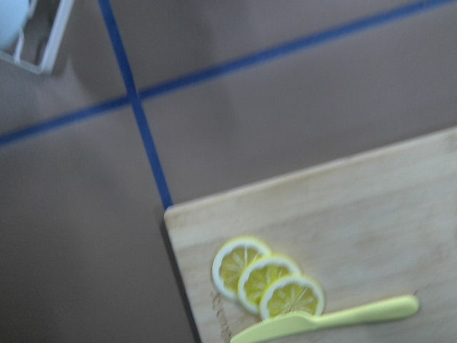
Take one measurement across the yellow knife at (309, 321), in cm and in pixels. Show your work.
Real size ≈ 16.7 cm
Edges: (239, 333), (418, 303)
Size in the image = √((418 − 239)² + (333 − 303)²) = 181 px
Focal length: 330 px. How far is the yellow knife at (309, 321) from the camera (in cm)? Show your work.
Distance from the camera = focal length × real size ÷ size in the image = 330 × 16.7 ÷ 181 = 30.4 cm
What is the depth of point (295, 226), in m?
0.30
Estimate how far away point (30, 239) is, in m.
0.33
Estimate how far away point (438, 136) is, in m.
0.29
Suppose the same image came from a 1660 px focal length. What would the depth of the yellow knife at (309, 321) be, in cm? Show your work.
Distance from the camera = focal length × real size ÷ size in the image = 1660 × 16.7 ÷ 181 = 153.2 cm
